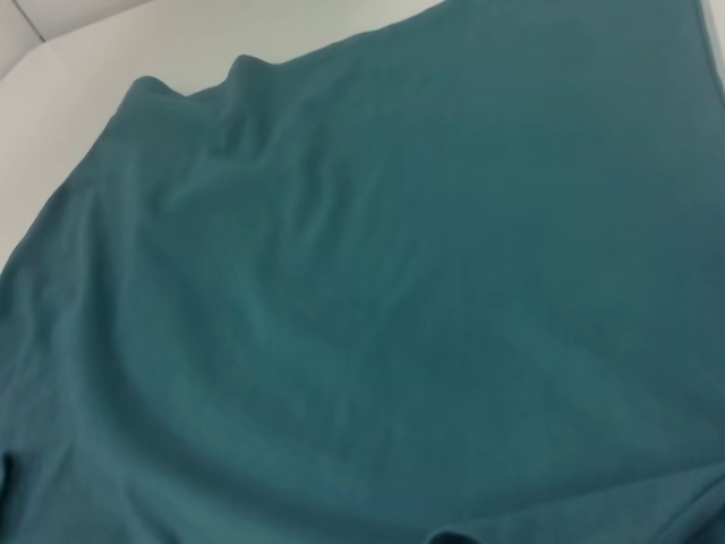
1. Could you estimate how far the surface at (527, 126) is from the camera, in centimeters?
39.8 centimeters
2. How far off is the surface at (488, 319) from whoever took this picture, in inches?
12.2 inches
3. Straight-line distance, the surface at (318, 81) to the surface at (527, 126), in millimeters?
211 millimeters
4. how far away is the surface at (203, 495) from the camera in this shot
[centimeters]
30.2 centimeters
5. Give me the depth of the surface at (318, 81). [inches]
21.6 inches
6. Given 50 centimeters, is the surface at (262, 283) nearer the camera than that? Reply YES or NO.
YES
